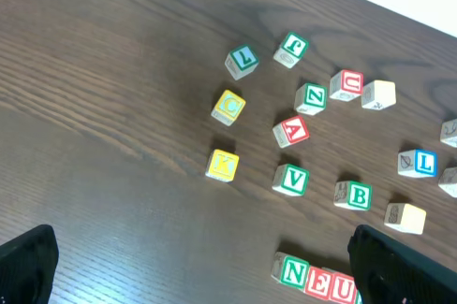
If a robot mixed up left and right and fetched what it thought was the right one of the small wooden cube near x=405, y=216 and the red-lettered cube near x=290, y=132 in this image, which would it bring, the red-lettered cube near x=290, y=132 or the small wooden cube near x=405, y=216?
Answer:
the red-lettered cube
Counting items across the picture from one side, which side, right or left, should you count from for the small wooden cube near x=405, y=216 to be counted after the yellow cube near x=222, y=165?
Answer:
left
